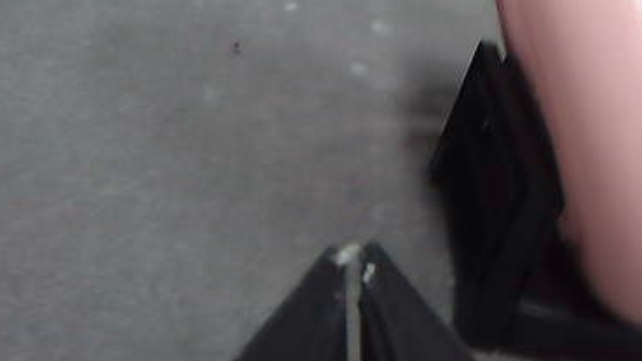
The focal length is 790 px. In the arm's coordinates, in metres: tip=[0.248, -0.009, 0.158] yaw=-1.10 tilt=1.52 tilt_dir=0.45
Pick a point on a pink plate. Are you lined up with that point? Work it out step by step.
Pink plate: pixel (587, 124)
Where the gripper would land if lowered vertically: below the picture
Gap right in the picture ≈ 0.076 m
Gap up in the picture ≈ 0.115 m
Picture right, in the arm's axes = (cos(yaw), sin(yaw)) = (cos(-1.10), sin(-1.10)) = (0.454, -0.891)
Picture up, in the arm's axes = (-sin(yaw), cos(yaw)) = (0.891, 0.454)
Move = gap right × picture right + gap up × picture up = 0.076 × (0.454, -0.891) + 0.115 × (0.891, 0.454) = (0.137, -0.016) m
Goal = tip + move = (0.248, -0.009) + (0.137, -0.016) = (0.385, -0.025) m
Length of the move = √(0.137² + (-0.016)²) = 0.138 m
Lined up (within 0.02 m)? 0.138 ≥ 0.02, so no
